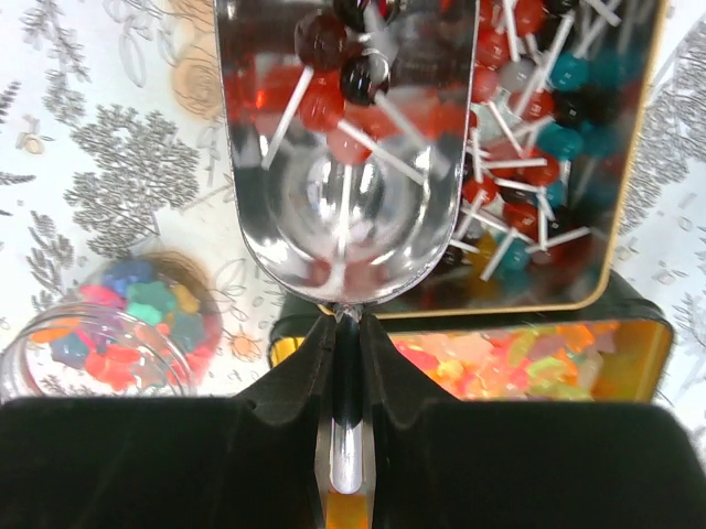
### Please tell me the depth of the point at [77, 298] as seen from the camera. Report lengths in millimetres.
Around 199 millimetres.

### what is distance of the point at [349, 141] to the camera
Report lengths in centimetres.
Around 11.8 centimetres.

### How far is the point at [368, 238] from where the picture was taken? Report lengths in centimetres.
Around 12.1 centimetres.

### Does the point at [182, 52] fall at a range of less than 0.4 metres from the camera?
Yes.

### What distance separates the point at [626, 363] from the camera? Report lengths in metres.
Around 0.208 metres.

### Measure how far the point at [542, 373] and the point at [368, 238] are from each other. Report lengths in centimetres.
Around 16.4 centimetres.

